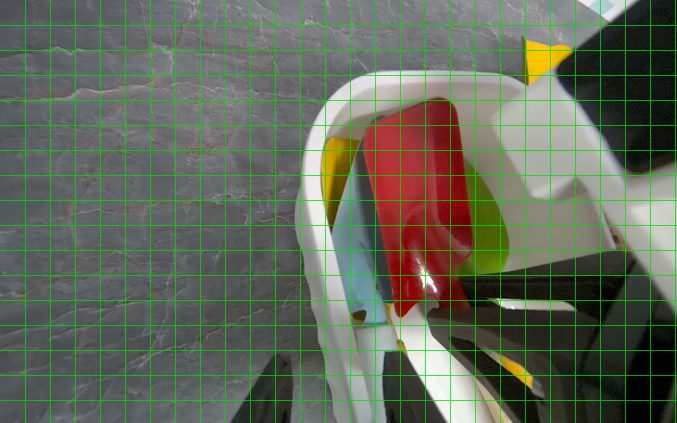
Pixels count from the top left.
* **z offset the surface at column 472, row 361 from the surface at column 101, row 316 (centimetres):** 2.0
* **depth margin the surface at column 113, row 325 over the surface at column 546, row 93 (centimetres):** 5.0
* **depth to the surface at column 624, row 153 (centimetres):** 6.4
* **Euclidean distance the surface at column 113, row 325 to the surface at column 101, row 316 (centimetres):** 0.6
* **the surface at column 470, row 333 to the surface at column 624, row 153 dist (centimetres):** 9.1
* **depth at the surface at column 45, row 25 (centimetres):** 13.6
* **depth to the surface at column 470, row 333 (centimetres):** 13.0
